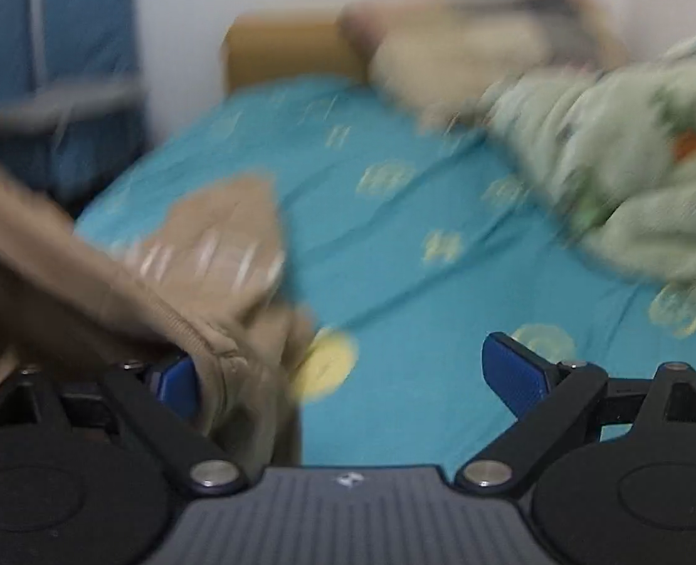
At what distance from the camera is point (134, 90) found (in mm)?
1121

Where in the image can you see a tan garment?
(32, 267)

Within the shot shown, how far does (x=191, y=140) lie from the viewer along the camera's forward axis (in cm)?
77.7

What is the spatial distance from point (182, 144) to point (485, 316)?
2.006 ft

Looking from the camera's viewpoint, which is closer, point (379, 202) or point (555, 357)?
point (555, 357)

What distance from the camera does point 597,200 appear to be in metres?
0.461

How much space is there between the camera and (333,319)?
1.319 feet

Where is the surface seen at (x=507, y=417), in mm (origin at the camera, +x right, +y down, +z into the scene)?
(117, 102, 323)

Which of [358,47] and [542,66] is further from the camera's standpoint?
[358,47]

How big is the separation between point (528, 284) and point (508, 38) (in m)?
0.693

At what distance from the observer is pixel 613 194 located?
451mm

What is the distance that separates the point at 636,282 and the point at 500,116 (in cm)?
38.8

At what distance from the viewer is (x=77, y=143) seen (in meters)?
0.948

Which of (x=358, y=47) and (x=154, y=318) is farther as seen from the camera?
(x=358, y=47)

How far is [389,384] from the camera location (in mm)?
343

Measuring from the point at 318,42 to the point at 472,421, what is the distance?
987 mm

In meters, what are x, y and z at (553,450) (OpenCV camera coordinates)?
(0.032, 0.027, 0.066)

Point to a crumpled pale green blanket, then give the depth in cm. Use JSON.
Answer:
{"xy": [690, 166], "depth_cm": 38.1}

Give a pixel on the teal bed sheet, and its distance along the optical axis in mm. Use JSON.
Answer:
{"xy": [408, 229], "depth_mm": 530}

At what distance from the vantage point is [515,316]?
1.386 feet
